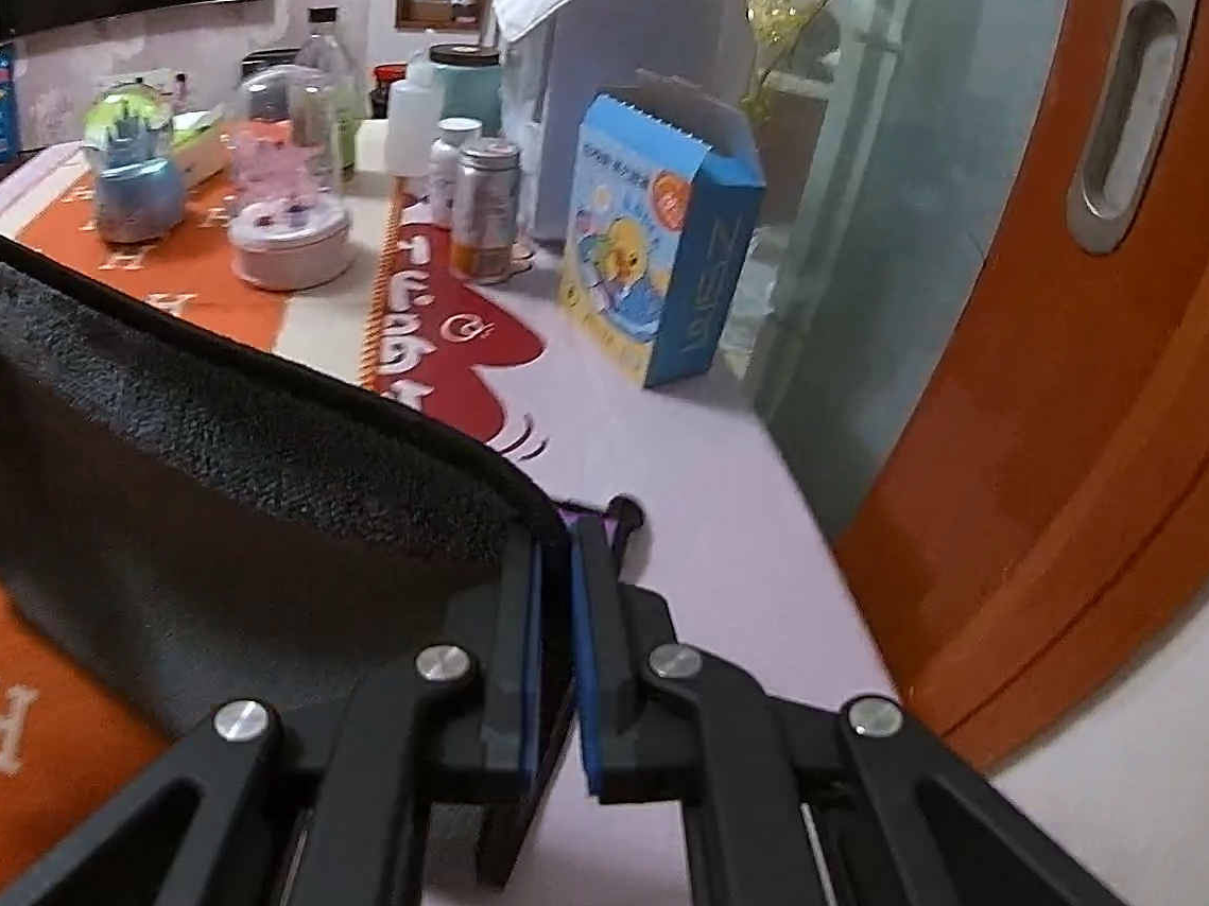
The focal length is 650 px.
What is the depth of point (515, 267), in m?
0.572
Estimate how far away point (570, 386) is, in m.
0.446
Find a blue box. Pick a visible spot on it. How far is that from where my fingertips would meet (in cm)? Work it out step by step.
Where the fingertips would meet: at (557, 542), depth ≈ 12.9 cm
Blue box: at (670, 181), depth ≈ 37.9 cm
Ahead = object depth − fingertip depth = 37.9 − 12.9 = 25.0 cm
Right of the fingertips ≈ 7.1 cm
Down from the fingertips ≈ -14.7 cm
Total distance = √(ahead² + right² + down²) = √(25.0² + 7.1² + (-14.7)²) = 29.9 cm
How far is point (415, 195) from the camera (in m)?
0.679
